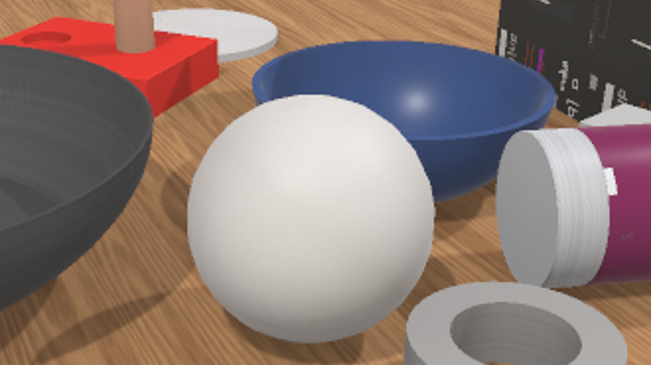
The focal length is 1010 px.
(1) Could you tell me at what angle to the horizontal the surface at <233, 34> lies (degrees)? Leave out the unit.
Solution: 0
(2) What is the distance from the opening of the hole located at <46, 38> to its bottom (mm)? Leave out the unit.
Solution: 4
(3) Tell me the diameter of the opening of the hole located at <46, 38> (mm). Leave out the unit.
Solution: 23
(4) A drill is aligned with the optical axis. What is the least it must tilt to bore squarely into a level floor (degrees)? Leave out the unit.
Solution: 66
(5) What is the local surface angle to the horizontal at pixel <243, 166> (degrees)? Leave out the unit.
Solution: 49
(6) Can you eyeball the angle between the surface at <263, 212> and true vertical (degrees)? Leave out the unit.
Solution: 27
